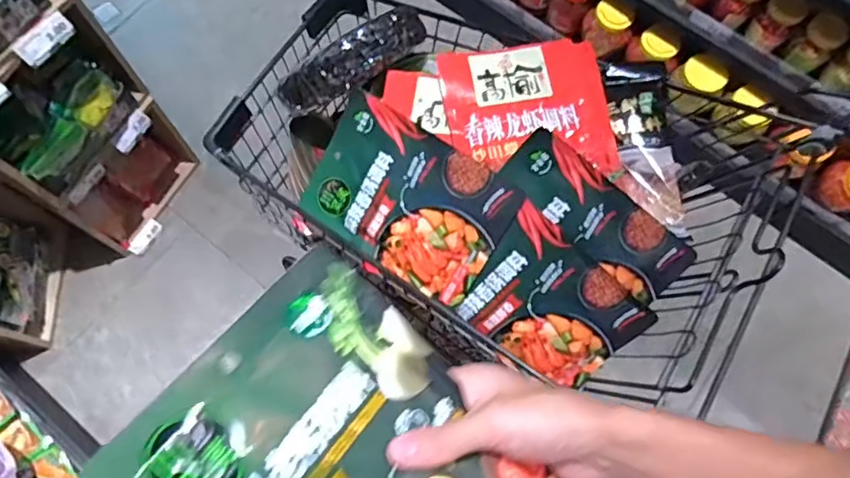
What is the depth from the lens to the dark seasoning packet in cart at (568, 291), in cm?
64.4
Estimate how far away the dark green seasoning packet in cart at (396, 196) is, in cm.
65.6
